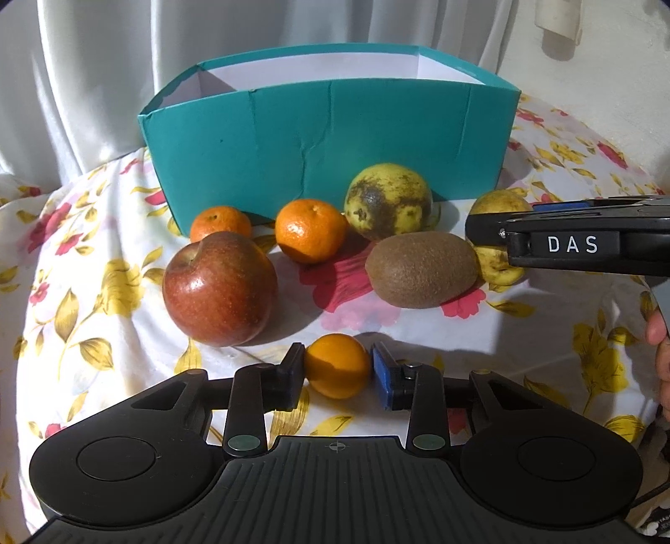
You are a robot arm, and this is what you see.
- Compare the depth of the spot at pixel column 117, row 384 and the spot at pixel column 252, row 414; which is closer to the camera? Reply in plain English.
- The spot at pixel column 252, row 414.
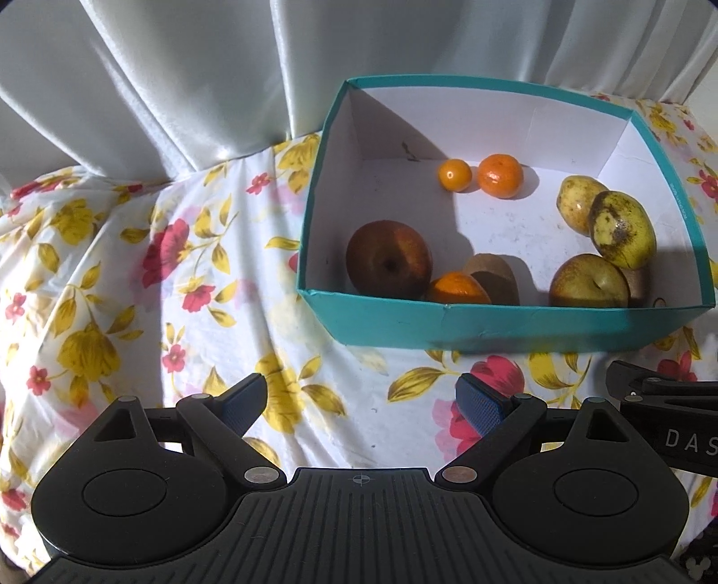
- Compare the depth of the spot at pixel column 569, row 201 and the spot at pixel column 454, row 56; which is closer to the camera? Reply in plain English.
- The spot at pixel column 569, row 201.
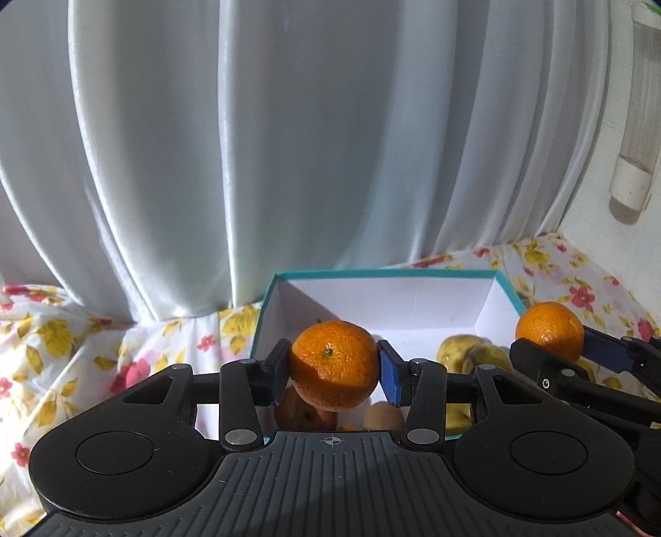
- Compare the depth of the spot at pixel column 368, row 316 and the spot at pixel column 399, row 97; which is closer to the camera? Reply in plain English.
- The spot at pixel column 399, row 97.
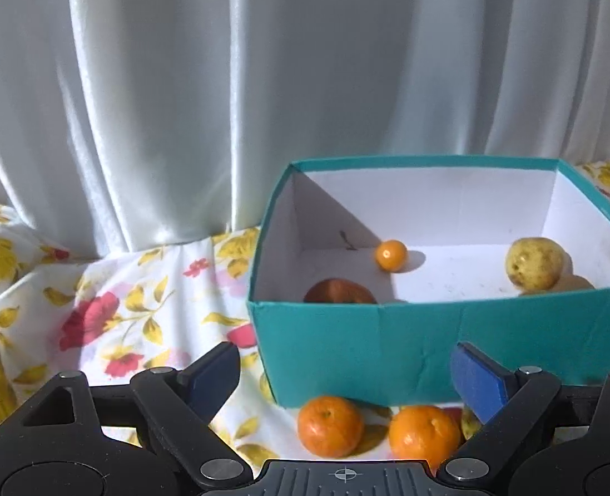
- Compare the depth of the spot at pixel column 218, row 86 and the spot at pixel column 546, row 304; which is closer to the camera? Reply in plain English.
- The spot at pixel column 546, row 304.
